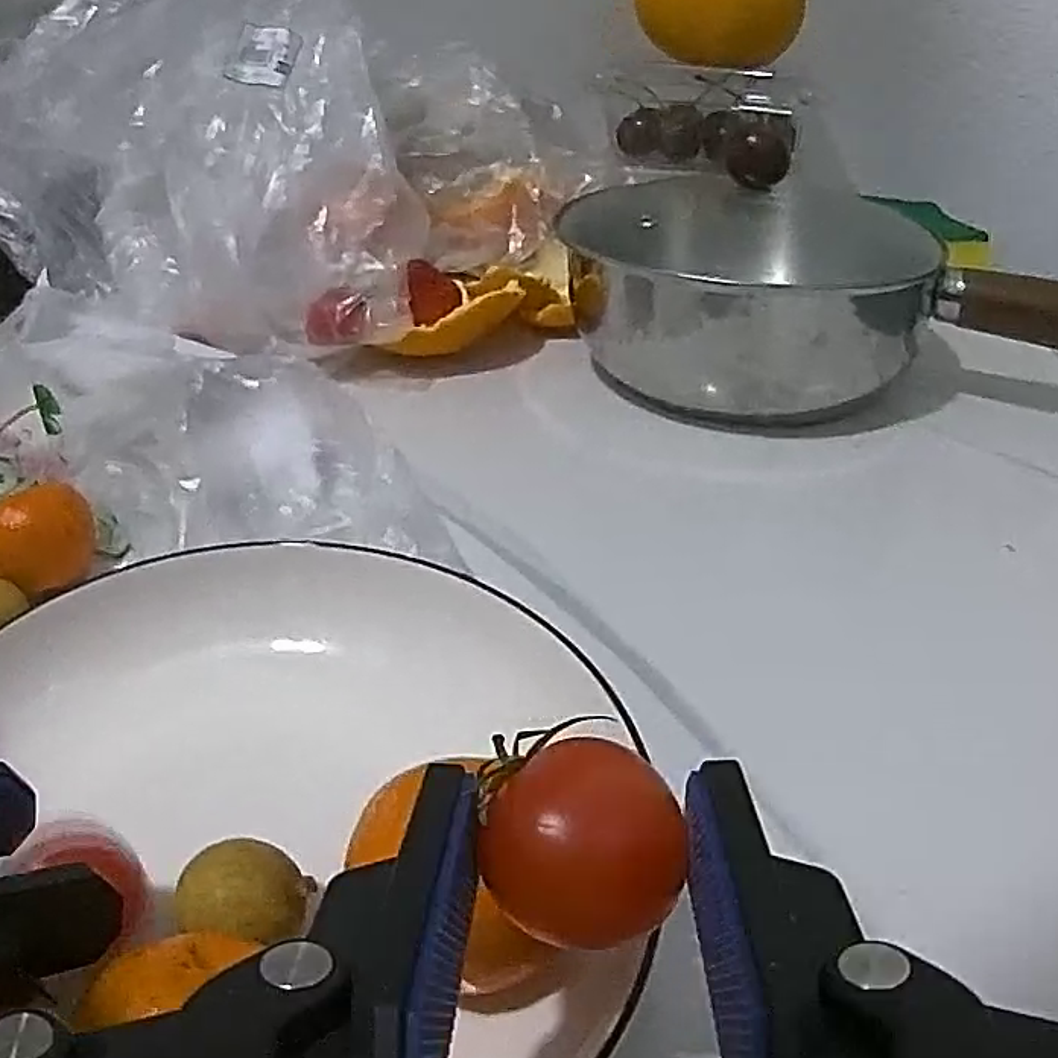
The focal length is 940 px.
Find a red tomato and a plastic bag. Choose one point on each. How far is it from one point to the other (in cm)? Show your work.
Red tomato: at (579, 848), depth ~ 11.1 cm
Plastic bag: at (166, 38), depth ~ 34.8 cm
Offset in the image plane ~ 32.3 cm
Depth offset = 34.8 - 11.1 = 23.7 cm
Distance = sqrt(offset in the image plane**2 + depth offset**2) = sqrt(32.3**2 + 23.7**2) = 40.1 cm
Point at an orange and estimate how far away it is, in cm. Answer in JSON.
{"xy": [40, 532], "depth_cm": 26.1}
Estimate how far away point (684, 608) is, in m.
0.274
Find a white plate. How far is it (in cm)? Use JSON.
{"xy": [192, 698], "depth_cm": 22.4}
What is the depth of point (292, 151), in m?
0.376
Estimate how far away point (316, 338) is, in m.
0.393
